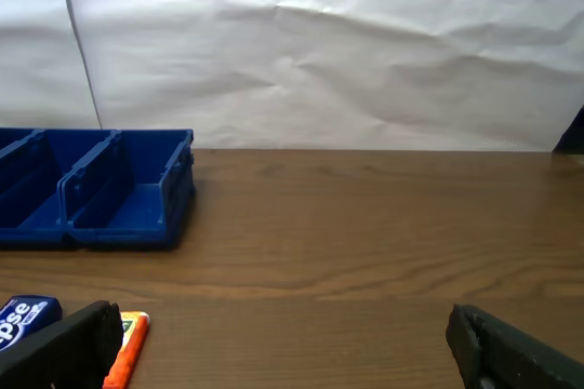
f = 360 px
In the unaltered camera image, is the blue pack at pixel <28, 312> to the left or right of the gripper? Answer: left
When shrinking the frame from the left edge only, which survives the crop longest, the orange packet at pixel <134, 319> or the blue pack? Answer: the orange packet
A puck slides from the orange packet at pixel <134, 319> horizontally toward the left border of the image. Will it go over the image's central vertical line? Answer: no
